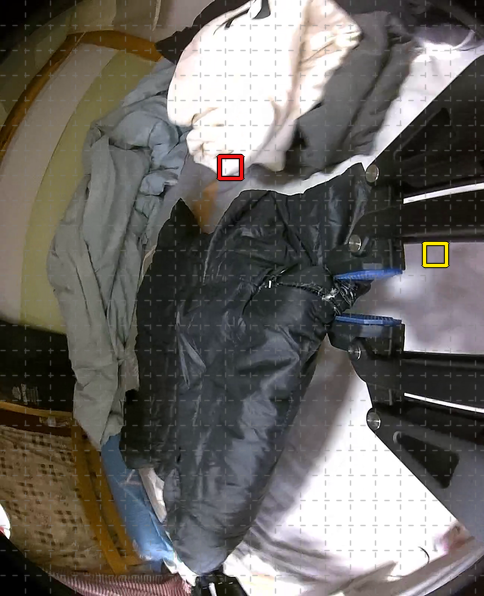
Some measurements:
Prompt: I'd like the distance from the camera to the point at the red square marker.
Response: 21.2 centimetres

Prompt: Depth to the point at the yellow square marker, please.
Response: 13.0 centimetres

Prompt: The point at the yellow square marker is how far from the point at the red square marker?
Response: 20.9 centimetres

